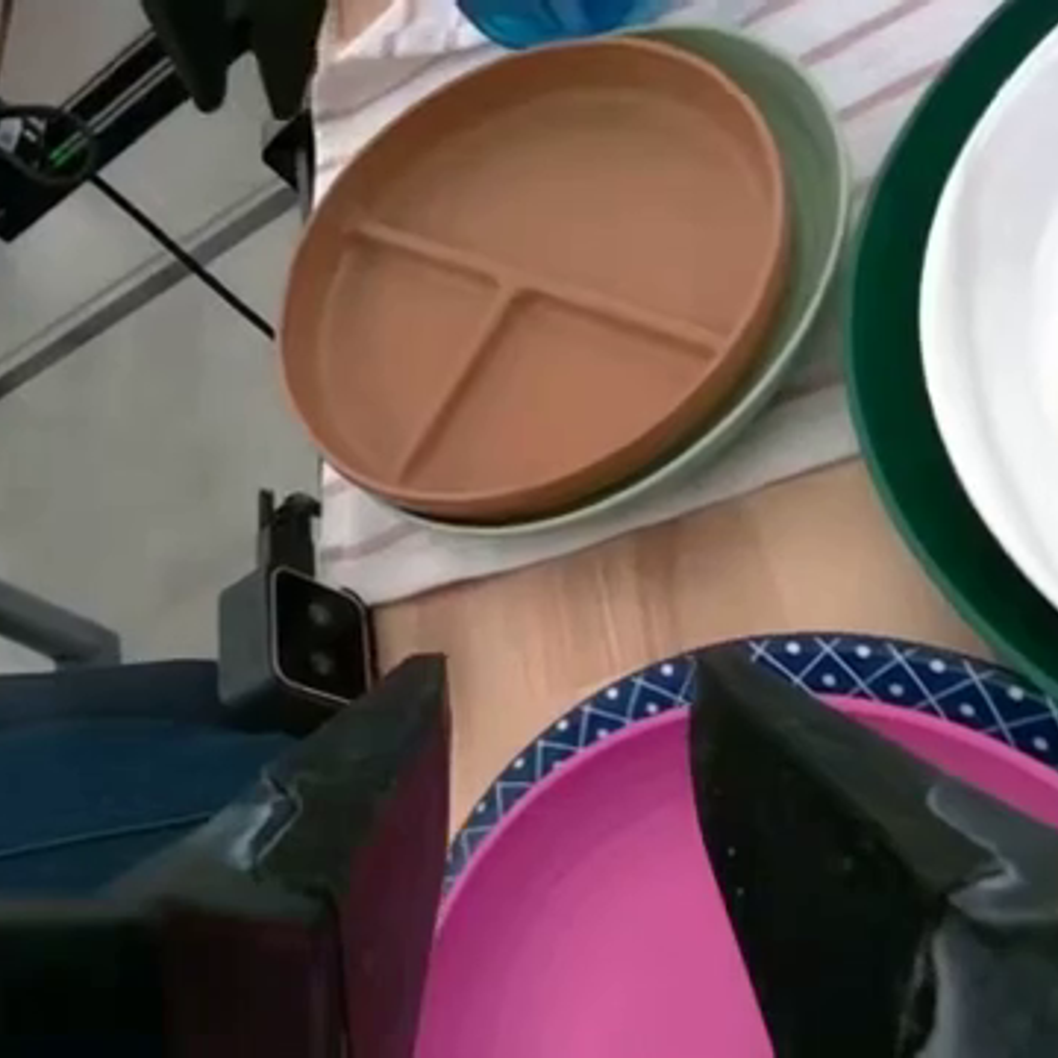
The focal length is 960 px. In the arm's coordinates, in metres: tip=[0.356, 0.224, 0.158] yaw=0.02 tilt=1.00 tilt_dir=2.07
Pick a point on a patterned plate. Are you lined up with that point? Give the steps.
Patterned plate: pixel (648, 706)
Going straight down, the gripper lands at: (905, 848)
Error right in the image ≈ -0.056 m
Error up in the image ≈ 0.040 m
Image right, in the arm's axes = (cos(yaw), sin(yaw)) = (cos(0.02), sin(0.02)) = (1.000, 0.020)
Image up, in the arm's axes = (-sin(yaw), cos(yaw)) = (-0.020, 1.000)
Move = error right × image right + error up × image up = -0.056 × (1.000, 0.020) + 0.040 × (-0.020, 1.000) = (-0.057, 0.039) m
New position = tip + move = (0.356, 0.224) + (-0.057, 0.039) = (0.299, 0.263) m
Distance to move = √((-0.057)² + 0.039²) = 0.069 m
Lined up (within 0.02 m)? 0.069 ≥ 0.02, so no
